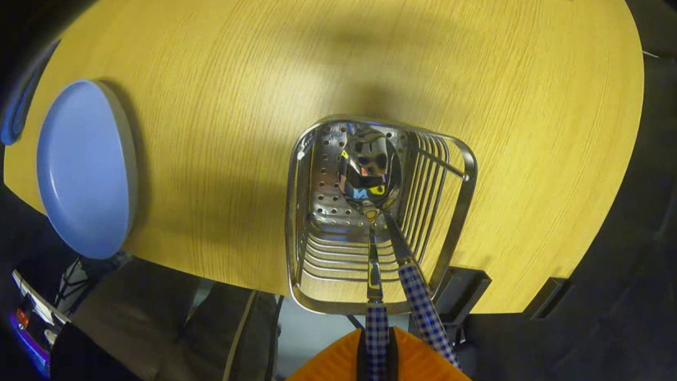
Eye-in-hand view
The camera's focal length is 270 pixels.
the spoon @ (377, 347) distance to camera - 10.1 cm.
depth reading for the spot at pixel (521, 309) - 27.6 cm.
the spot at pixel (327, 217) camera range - 21.8 cm.
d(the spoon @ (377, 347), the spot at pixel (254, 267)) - 17.4 cm.
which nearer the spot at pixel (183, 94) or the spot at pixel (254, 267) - The spot at pixel (183, 94).
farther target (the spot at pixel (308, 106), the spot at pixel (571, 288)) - The spot at pixel (571, 288).
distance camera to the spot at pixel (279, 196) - 21.9 cm.
